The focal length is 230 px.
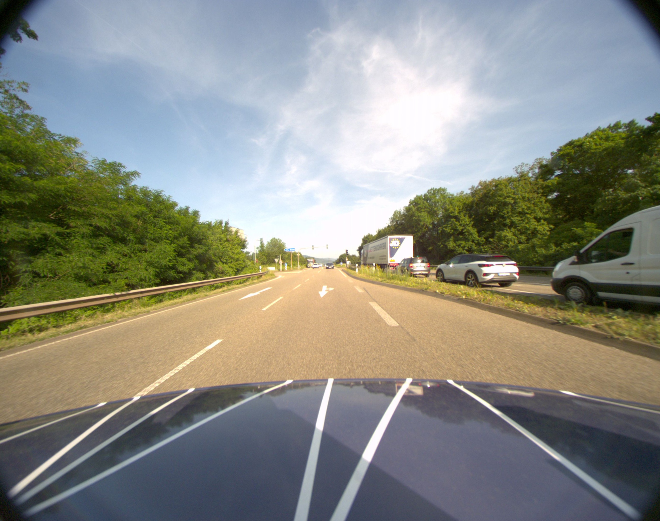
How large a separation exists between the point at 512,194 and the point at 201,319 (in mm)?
39984

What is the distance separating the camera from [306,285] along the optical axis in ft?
54.5

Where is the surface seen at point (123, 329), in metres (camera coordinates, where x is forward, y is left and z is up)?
(6.41, 5.74, -1.84)

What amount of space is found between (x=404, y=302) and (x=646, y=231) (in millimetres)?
5934

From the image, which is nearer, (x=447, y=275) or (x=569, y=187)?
(x=447, y=275)

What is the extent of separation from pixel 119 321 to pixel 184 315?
1.69m

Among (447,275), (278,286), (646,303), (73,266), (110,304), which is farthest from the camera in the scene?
(278,286)

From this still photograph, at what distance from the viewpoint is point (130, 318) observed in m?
7.46

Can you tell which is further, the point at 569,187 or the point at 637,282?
the point at 569,187

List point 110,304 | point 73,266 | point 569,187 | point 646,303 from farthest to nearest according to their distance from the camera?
point 569,187 > point 73,266 > point 110,304 > point 646,303

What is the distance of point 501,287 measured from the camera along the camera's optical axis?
36.3ft

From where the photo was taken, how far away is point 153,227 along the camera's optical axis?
12.7 m

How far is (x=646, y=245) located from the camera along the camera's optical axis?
485 centimetres

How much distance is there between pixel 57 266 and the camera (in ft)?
33.0

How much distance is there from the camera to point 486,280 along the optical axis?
33.0 ft

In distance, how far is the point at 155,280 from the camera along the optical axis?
1260cm

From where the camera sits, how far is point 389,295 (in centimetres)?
1075

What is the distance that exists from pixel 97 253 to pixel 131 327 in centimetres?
744

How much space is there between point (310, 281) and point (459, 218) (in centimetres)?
3004

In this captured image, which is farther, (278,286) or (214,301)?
(278,286)

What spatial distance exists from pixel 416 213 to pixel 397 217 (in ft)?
42.8

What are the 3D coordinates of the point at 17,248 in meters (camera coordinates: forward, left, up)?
(9.65, 13.04, 0.62)

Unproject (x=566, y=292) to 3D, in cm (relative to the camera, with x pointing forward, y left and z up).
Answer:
(643, -653, -82)
